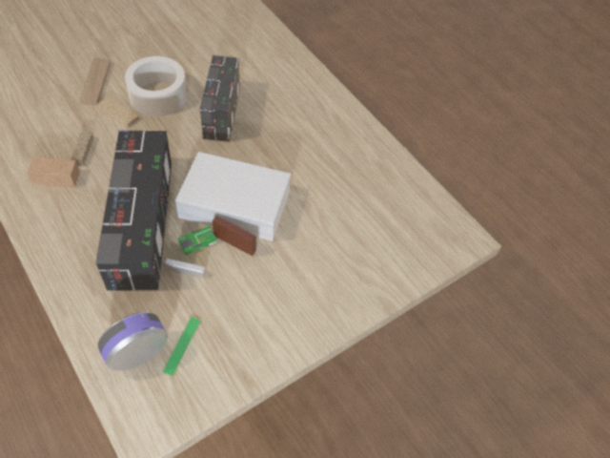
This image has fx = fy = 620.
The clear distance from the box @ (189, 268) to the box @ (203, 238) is 0.022 meters.
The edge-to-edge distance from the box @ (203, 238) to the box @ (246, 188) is 0.010 meters.
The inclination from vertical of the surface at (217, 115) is 0 deg.
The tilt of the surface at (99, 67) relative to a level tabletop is 0 deg.
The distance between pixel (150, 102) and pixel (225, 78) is 0.138 meters.
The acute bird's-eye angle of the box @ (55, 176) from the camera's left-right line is 3 deg.
